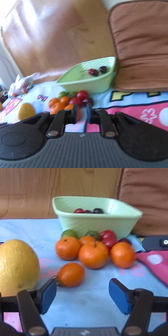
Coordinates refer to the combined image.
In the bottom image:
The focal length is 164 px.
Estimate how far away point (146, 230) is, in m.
0.347
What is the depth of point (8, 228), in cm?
31.7
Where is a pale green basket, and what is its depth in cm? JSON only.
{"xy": [96, 223], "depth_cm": 28.1}
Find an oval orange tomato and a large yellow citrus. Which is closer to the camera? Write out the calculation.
Oval orange tomato: pixel (71, 274), depth ≈ 18.5 cm
Large yellow citrus: pixel (12, 266), depth ≈ 14.8 cm
Compare the depths: 14.8 < 18.5
Closer: large yellow citrus
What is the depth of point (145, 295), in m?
0.093
